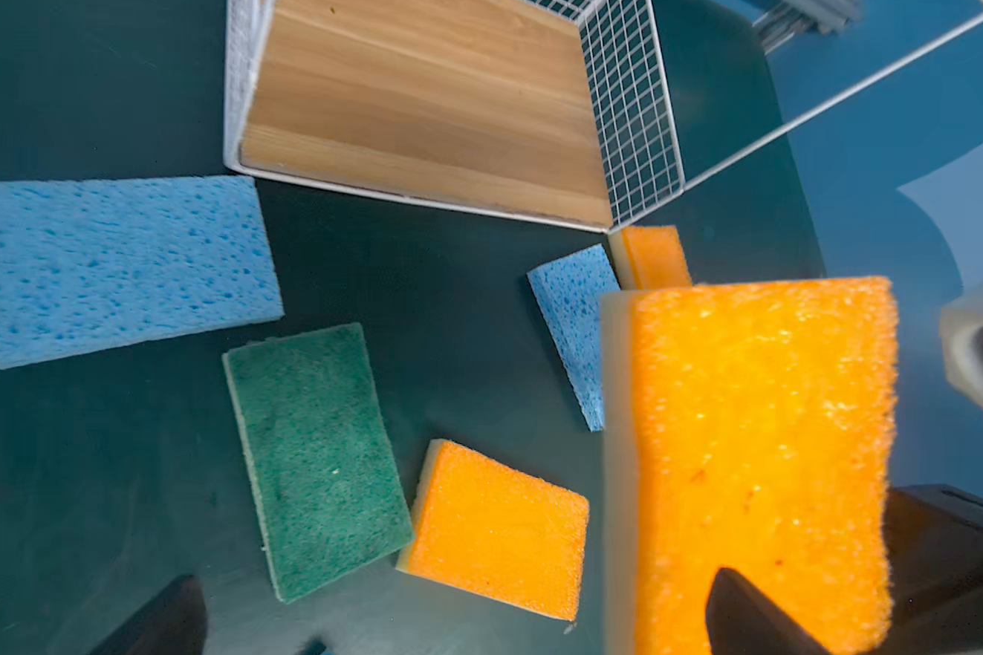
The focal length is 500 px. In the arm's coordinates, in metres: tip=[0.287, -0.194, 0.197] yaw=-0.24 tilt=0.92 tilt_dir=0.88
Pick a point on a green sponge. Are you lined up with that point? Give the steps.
Green sponge: at (334, 517)
Spot straight below the gripper: (282, 508)
Error right in the picture: about 0.025 m
Error up in the picture: about -0.005 m
Picture right, in the arm's axes = (cos(yaw), sin(yaw)) = (cos(-0.24), sin(-0.24)) = (0.971, -0.238)
Picture up, in the arm's axes = (-sin(yaw), cos(yaw)) = (0.238, 0.971)
Move = error right * picture right + error up * picture up = 0.025 * (0.971, -0.238) + (-0.005) * (0.238, 0.971) = (0.023, -0.011) m
Goal = tip + move = (0.287, -0.194) + (0.023, -0.011) = (0.310, -0.205) m
Length of the move = sqrt(0.023^2 + (-0.011)^2) = 0.025 m
Lined up (within 0.02 m)? 0.025 >= 0.02, so no
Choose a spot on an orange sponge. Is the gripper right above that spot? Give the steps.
Orange sponge: at (498, 524)
Spot straight below the gripper: (282, 508)
Error right in the picture: about 0.120 m
Error up in the picture: about -0.013 m
Picture right, in the arm's axes = (cos(yaw), sin(yaw)) = (cos(-0.24), sin(-0.24)) = (0.971, -0.238)
Picture up, in the arm's axes = (-sin(yaw), cos(yaw)) = (0.238, 0.971)
Move = error right * picture right + error up * picture up = 0.120 * (0.971, -0.238) + (-0.013) * (0.238, 0.971) = (0.113, -0.041) m
Goal = tip + move = (0.287, -0.194) + (0.113, -0.041) = (0.400, -0.235) m
Length of the move = sqrt(0.113^2 + (-0.041)^2) = 0.120 m
Lined up (within 0.02 m)? 0.120 >= 0.02, so no
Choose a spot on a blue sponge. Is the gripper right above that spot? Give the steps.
Blue sponge: at (106, 261)
Spot straight below the gripper: (282, 508)
Error right in the picture: about -0.087 m
Error up in the picture: about 0.099 m
Picture right, in the arm's axes = (cos(yaw), sin(yaw)) = (cos(-0.24), sin(-0.24)) = (0.971, -0.238)
Picture up, in the arm's axes = (-sin(yaw), cos(yaw)) = (0.238, 0.971)
Move = error right * picture right + error up * picture up = -0.087 * (0.971, -0.238) + 0.099 * (0.238, 0.971) = (-0.061, 0.117) m
Goal = tip + move = (0.287, -0.194) + (-0.061, 0.117) = (0.226, -0.077) m
Length of the move = sqrt((-0.061)^2 + 0.117^2) = 0.132 m
Lined up (within 0.02 m)? 0.132 >= 0.02, so no
